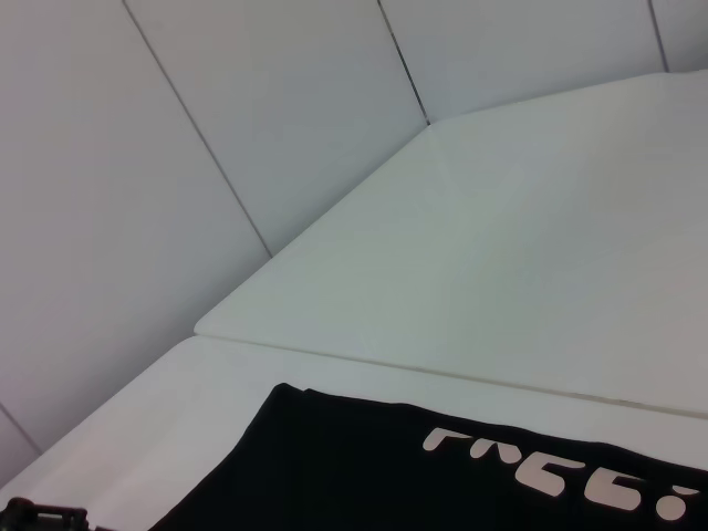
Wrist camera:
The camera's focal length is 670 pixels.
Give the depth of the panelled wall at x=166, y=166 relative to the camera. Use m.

Approx. 0.865 m

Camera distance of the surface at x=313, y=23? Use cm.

Approx. 99.3 cm

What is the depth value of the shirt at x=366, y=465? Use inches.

Approx. 18.8 in

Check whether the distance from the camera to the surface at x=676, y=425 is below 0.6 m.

Yes

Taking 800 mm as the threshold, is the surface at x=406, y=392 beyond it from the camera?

No

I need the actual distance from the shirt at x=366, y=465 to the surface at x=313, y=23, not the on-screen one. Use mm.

Approx. 721 mm

